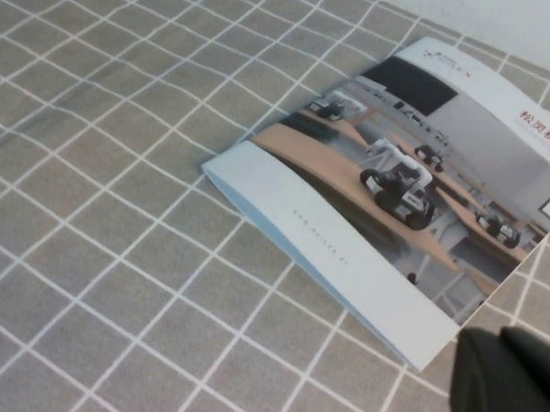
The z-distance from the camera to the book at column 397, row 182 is 0.421 metres.
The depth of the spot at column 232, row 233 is 0.381 metres.
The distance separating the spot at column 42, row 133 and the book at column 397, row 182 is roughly 0.268 metres.
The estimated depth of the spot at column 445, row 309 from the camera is 0.364 metres.
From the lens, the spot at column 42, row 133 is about 0.411 metres away.
